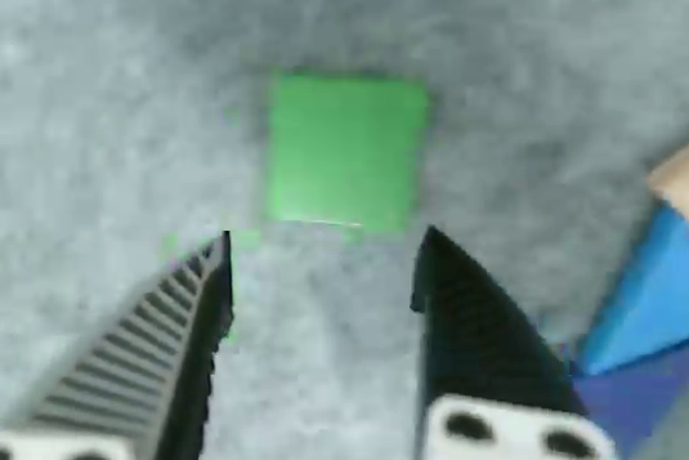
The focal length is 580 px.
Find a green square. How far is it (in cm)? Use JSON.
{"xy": [347, 150], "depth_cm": 13.9}
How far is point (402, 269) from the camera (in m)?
0.156
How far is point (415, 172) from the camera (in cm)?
13.9
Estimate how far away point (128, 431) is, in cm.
7.7
